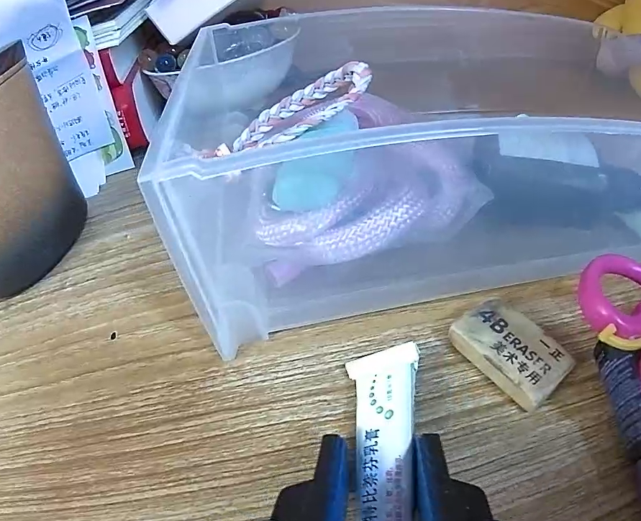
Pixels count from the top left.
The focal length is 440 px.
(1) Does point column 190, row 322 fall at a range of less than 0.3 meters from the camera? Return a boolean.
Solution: True
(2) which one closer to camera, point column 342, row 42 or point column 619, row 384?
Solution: Point column 619, row 384.
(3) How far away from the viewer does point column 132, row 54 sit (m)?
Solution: 0.244 meters.
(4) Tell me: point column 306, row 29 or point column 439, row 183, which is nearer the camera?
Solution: Point column 439, row 183.
